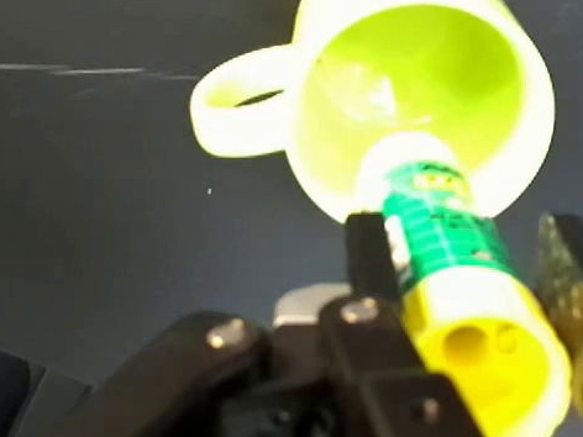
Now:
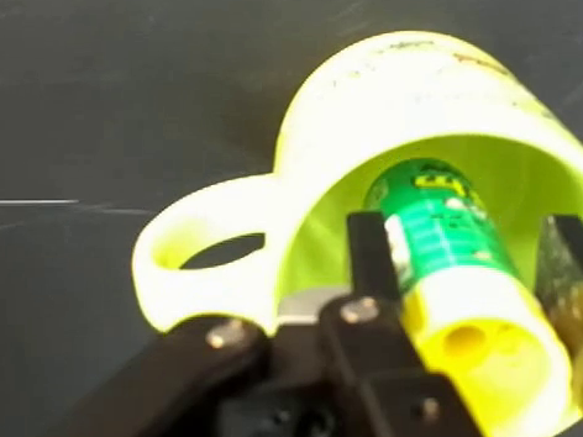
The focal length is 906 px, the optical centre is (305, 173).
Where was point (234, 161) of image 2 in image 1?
[262, 35]
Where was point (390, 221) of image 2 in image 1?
moved
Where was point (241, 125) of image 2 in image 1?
[267, 7]
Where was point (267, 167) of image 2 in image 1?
[287, 38]
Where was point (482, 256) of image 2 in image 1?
moved
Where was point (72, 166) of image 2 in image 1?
[140, 41]
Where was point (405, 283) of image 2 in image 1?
moved
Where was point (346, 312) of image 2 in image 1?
on the gripper
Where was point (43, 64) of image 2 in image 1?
out of view
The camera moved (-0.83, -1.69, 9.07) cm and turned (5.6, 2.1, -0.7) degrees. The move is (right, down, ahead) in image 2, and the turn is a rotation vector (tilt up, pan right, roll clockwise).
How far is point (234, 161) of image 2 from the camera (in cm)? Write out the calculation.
In image 1: (262, 35)
Lens distortion: small
With the camera's turn undone = (262, 35) rotated by (-5.6, -2.1, 0.7) degrees = (230, 124)
Parallax in y = 124 - 161 = -37 px
Pixels from centre = 124 - 173 = -49 px
Depth = (focal length * move down - pixels from centre * move ahead) / parallax = (906 * (-1.69) - (-49) * 9.07) / (-37) = (-1531.14 - (-444.43)) / (-37) = -1086.71 / (-37) = 29.4 cm
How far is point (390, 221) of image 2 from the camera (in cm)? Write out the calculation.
In image 1: it moved, so can't triangulate
Depth by eye: about 18.0 cm
